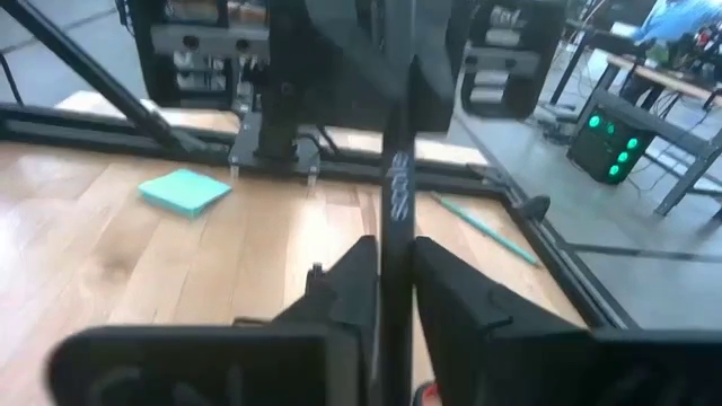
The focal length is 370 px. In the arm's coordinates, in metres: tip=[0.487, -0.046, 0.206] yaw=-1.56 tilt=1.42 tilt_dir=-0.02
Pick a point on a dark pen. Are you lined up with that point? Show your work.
Dark pen: at (395, 169)
Where the gripper would land if lowered straight down: (395, 264)
Offset right in the image ≈ -0.007 m
Offset up in the image ≈ 0.008 m
Image right, in the arm's axes = (cos(yaw), sin(yaw)) = (cos(-1.56), sin(-1.56)) = (0.011, -1.000)
Image up, in the arm's axes = (-sin(yaw), cos(yaw)) = (1.000, 0.011)
Move = offset right × image right + offset up × image up = -0.007 × (0.011, -1.000) + 0.008 × (1.000, 0.011) = (0.008, 0.007) m
Target = tip + move = (0.487, -0.046) + (0.008, 0.007) = (0.495, -0.039) m
Length of the move = √(0.008² + 0.007²) = 0.011 m
Lined up (within 0.02 m)? 0.011 < 0.02, so yes
